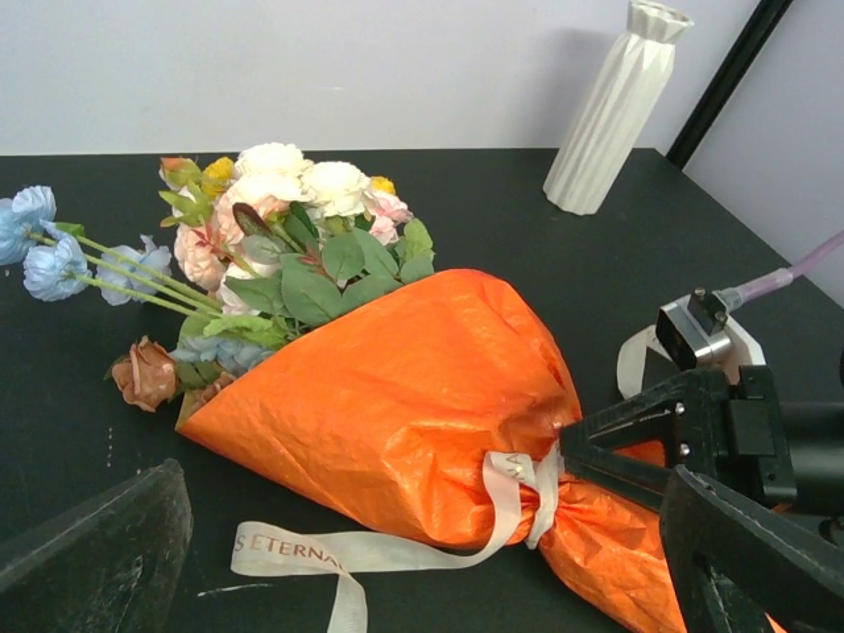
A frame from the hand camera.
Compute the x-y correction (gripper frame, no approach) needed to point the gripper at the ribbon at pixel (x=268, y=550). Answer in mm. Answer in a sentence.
The in-plane displacement from the gripper axis to the ribbon at pixel (x=268, y=550) amounts to 99 mm to the left and 193 mm down.

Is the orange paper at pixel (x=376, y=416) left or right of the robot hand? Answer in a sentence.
It's left for the orange paper.

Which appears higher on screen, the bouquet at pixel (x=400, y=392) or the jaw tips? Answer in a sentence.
In the frame, the bouquet at pixel (x=400, y=392) appears higher than the jaw tips.

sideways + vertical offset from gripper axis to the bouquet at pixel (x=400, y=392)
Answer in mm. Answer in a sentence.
To center the bouquet at pixel (x=400, y=392) on the tool axis, the gripper moves 19 mm to the left and 108 mm down.

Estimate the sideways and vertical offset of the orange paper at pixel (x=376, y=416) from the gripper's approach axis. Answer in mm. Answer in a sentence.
It's 32 mm to the left and 114 mm down.

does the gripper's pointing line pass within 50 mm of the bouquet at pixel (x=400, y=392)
nope

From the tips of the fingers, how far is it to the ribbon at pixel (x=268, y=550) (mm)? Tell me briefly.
Approximately 265 mm.

